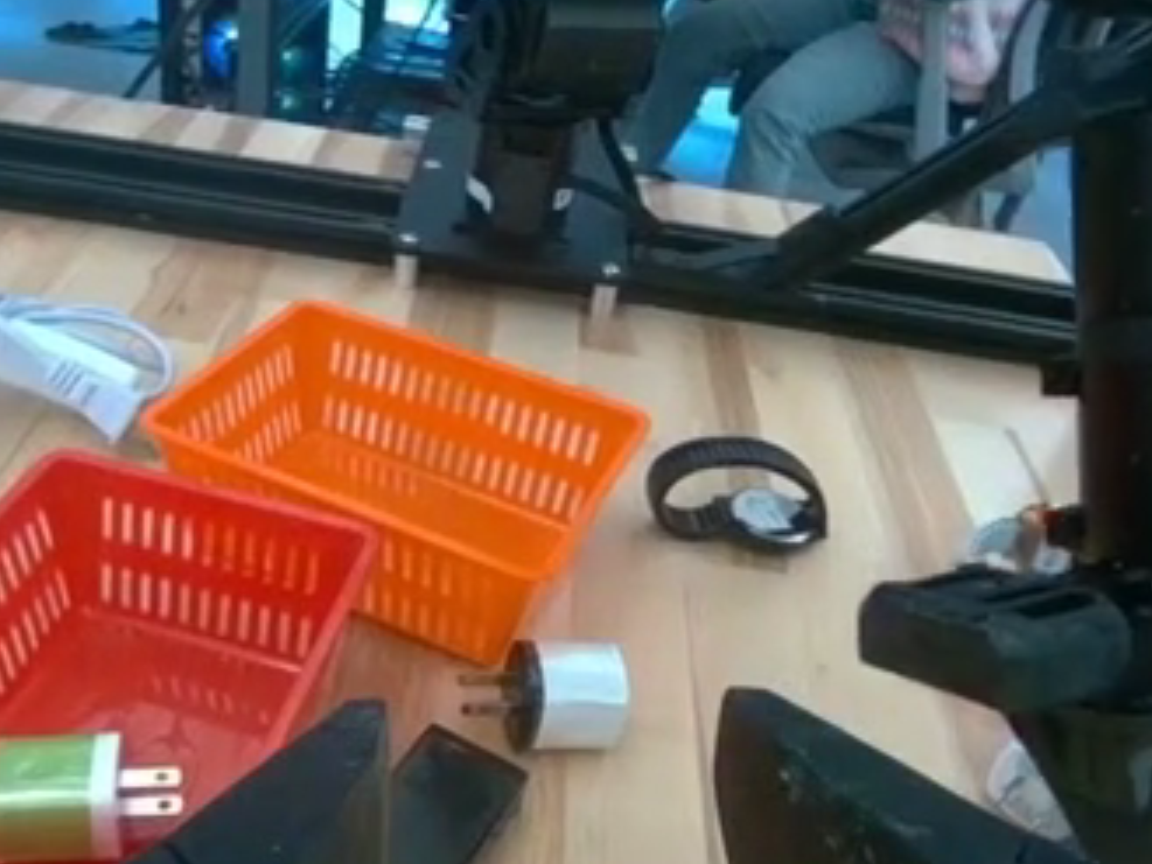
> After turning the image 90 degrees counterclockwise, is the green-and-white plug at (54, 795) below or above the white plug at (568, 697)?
below
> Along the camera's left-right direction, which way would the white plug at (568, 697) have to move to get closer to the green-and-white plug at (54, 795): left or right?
left
